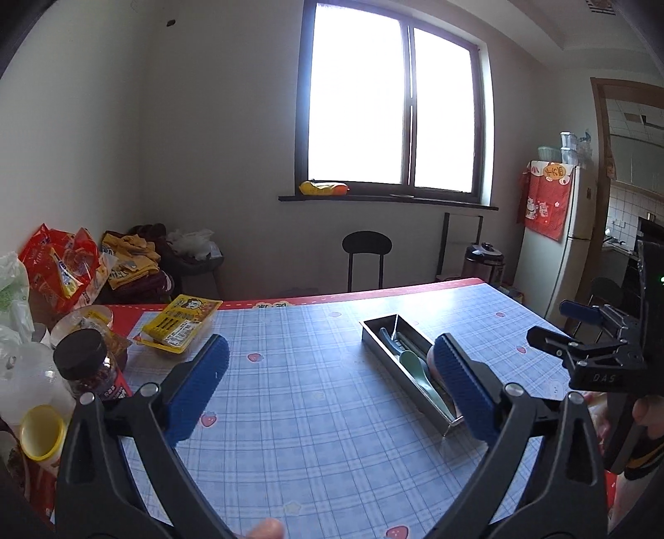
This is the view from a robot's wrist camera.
The camera sees pixel (240, 153) at a depth of 1137 mm.
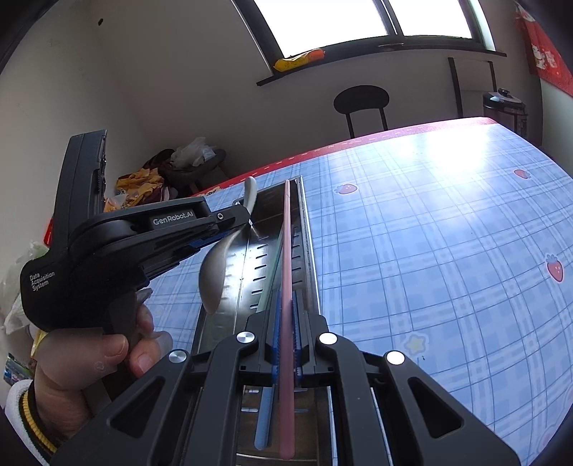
The camera sees pixel (119, 300) at a depth of 92 mm.
